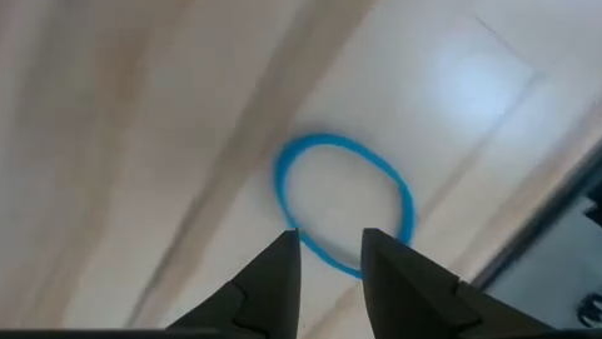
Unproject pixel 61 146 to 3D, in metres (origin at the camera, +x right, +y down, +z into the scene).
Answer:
(-0.063, -0.006, 0.106)

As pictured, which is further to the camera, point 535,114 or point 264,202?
point 535,114

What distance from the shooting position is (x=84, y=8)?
0.299 ft

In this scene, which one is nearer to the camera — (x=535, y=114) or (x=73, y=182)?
(x=73, y=182)

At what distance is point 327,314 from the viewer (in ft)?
0.623

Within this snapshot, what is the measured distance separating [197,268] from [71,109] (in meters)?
0.070

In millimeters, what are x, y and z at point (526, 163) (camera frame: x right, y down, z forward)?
(100, -3, 180)

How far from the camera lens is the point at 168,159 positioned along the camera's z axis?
0.118 m

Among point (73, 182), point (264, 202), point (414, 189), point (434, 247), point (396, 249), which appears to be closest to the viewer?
point (396, 249)

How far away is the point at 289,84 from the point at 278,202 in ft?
0.141

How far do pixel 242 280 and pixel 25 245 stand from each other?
0.083 metres

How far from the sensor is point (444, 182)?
0.168m

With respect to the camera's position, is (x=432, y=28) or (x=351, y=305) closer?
(x=432, y=28)

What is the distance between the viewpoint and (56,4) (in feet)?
0.292

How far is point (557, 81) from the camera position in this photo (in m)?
0.159

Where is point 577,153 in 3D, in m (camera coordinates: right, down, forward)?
(0.130, -0.008, 0.189)

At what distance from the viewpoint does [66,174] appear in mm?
110

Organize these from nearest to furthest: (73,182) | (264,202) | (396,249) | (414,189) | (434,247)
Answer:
(396,249), (73,182), (264,202), (414,189), (434,247)

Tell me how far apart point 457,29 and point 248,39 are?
0.068 metres

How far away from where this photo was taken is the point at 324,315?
18.9cm

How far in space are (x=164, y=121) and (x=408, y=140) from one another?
0.279 feet

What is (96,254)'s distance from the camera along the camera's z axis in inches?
5.01
